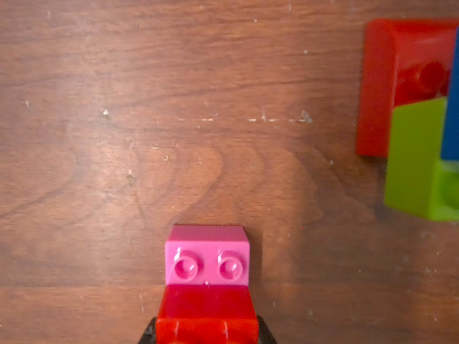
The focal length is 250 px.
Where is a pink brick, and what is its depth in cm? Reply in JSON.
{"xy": [207, 252], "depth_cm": 9.1}
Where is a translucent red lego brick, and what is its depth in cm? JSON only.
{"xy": [207, 318], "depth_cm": 7.6}
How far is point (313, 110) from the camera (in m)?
0.100
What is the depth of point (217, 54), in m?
0.096
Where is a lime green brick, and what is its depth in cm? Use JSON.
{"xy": [434, 188], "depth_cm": 6.7}
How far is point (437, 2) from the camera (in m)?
0.092
